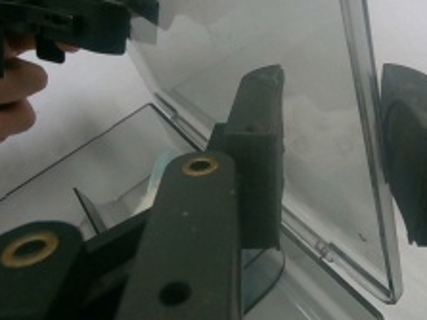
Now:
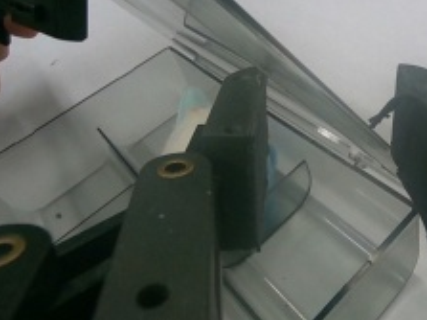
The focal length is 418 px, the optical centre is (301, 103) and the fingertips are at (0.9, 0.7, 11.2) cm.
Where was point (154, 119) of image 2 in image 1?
[128, 181]
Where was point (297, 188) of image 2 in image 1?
[273, 263]
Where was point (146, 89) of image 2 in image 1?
[125, 146]
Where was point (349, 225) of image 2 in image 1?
[323, 310]
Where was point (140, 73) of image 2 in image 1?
[122, 129]
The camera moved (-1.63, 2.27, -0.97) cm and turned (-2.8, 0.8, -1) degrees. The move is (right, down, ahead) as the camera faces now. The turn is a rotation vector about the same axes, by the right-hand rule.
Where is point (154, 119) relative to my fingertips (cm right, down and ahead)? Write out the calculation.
Same point in image 1: (128, 181)
Lens distortion: small
Without the rotation = (128, 181) rotated by (2.8, -0.8, 1) degrees = (121, 157)
Parallax in y = 157 - 119 = 38 px
Pixels from centre = 157 - 103 = 54 px
Depth = (focal length · move down - pixels from centre · move ahead) / parallax = (418 · 2.27 - 54 · (-0.97)) / 38 = (948.86 - (-52.38)) / 38 = 1001.24 / 38 = 26.3 cm
Right of the camera = (x - centre x) · depth / focal length = (154 - 301) · 26.3 / 418 = -9.2 cm
Down from the camera = (y - centre y) · depth / focal length = (119 - 103) · 26.3 / 418 = 1.0 cm
From the fingertips = (right, down, depth) - fingertips = (-9.2, 1.0, 26.3) - (0.9, 0.7, 11.2) = (-10.1, 0.3, 15.1) cm
Between the fingers? no
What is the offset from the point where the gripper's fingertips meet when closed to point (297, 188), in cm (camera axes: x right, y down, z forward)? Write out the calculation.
Same point in image 1: (273, 263)
Lens distortion: small
Without the rotation = (273, 263) rotated by (2.8, -0.8, 1) degrees = (265, 240)
Parallax in y = 240 - 188 = 52 px
Pixels from centre = 240 - 103 = 137 px
Depth = (focal length · move down - pixels from centre · move ahead) / parallax = (418 · 2.27 - 137 · (-0.97)) / 52 = (948.86 - (-132.89)) / 52 = 1081.75 / 52 = 20.8 cm
Right of the camera = (x - centre x) · depth / focal length = (297 - 301) · 20.8 / 418 = -0.2 cm
Down from the camera = (y - centre y) · depth / focal length = (188 - 103) · 20.8 / 418 = 4.2 cm
From the fingertips = (right, down, depth) - fingertips = (-0.2, 4.2, 20.8) - (0.9, 0.7, 11.2) = (-1.1, 3.5, 9.6) cm
Between the fingers? no
